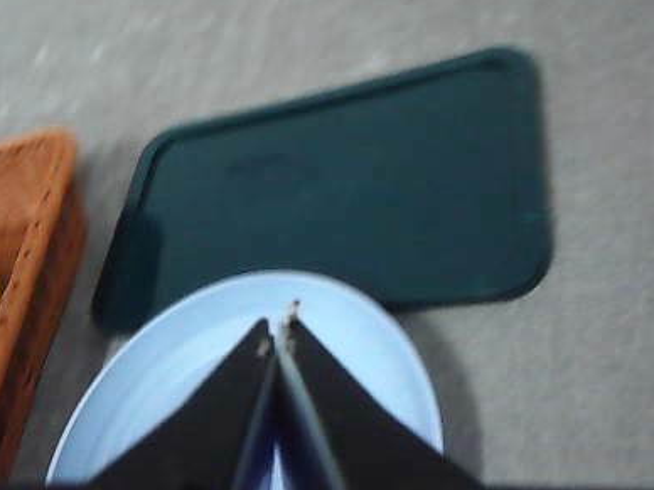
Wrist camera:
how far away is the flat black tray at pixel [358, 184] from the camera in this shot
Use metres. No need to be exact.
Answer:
0.42 metres
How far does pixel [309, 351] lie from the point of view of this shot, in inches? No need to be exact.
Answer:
5 inches
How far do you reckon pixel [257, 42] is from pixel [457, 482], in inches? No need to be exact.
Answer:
20 inches
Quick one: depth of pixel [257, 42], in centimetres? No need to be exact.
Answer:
54 centimetres
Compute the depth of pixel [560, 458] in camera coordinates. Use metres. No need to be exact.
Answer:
0.31 metres
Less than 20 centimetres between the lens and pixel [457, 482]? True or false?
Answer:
true
